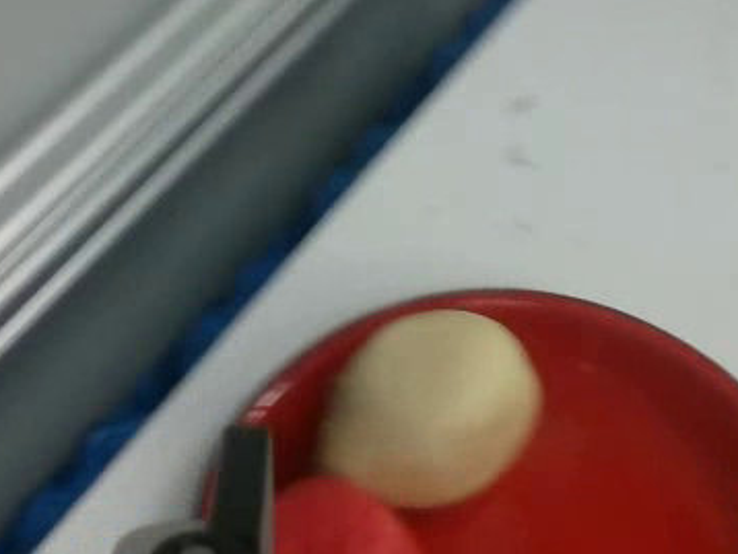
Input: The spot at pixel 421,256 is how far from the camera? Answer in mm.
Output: 592
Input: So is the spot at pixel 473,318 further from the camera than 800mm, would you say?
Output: No
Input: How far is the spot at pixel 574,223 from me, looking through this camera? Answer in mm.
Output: 602
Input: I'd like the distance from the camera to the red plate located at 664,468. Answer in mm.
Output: 523
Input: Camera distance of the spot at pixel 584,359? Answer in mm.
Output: 544
